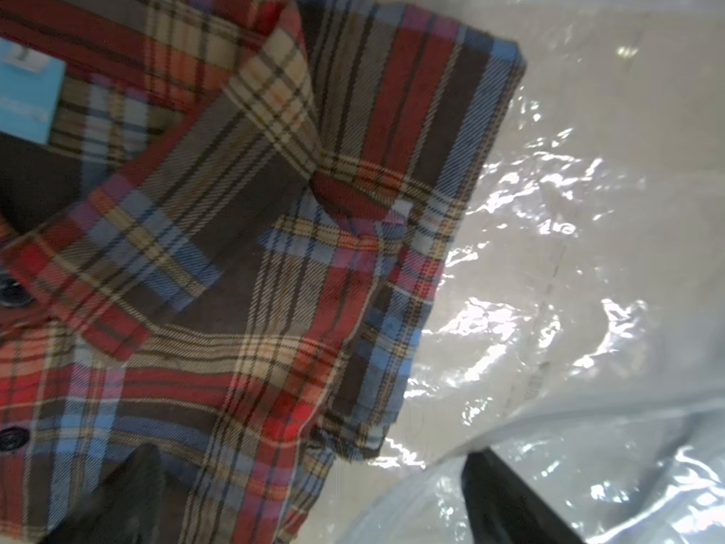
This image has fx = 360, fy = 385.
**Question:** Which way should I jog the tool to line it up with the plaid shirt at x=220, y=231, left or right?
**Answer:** Left

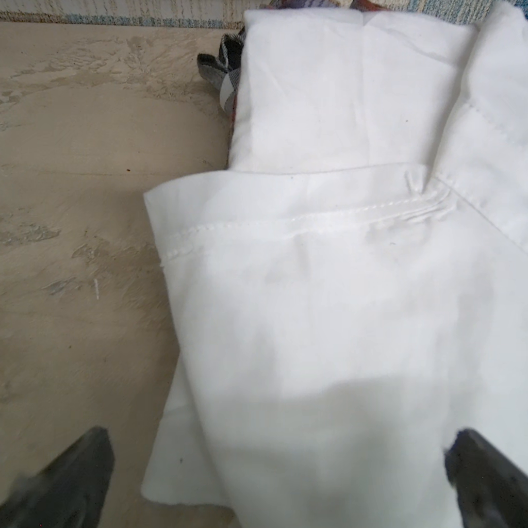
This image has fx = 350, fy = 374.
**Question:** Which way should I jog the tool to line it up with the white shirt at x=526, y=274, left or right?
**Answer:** Right

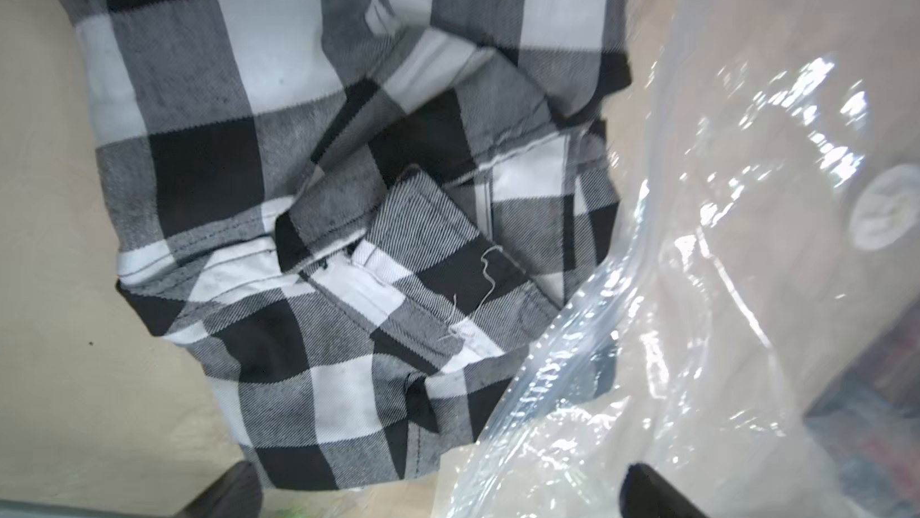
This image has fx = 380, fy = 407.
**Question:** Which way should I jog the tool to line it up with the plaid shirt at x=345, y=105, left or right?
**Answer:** Left

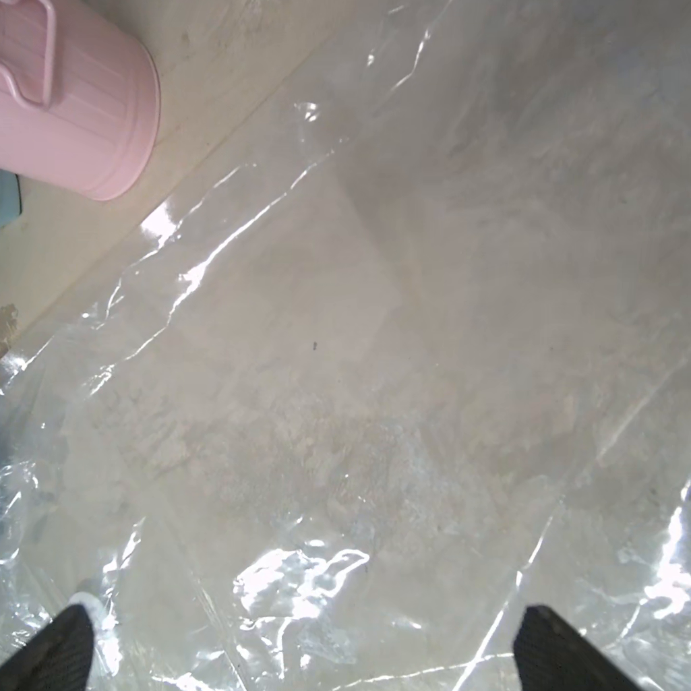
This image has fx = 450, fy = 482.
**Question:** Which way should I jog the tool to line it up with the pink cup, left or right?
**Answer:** Left

